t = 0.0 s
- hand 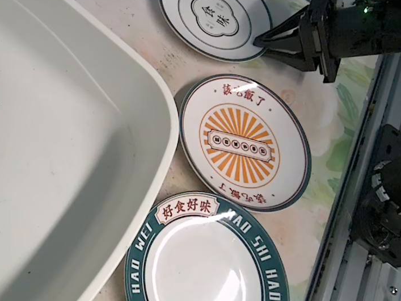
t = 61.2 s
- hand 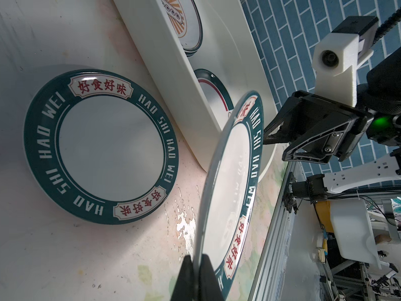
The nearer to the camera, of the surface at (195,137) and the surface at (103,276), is the surface at (103,276).
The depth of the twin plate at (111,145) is twenty-one centimetres.
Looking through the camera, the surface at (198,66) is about forty-one centimetres away.
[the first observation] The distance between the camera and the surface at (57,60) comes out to forty-one centimetres.
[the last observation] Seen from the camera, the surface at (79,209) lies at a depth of sixteen centimetres.
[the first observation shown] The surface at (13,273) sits thirty-two centimetres from the camera.
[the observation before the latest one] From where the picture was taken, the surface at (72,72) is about forty-one centimetres away.
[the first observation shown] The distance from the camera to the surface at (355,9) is fifty-two centimetres.
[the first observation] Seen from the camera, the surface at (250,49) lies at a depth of sixty centimetres.
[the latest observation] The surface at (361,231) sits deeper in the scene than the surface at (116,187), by fifty-eight centimetres.
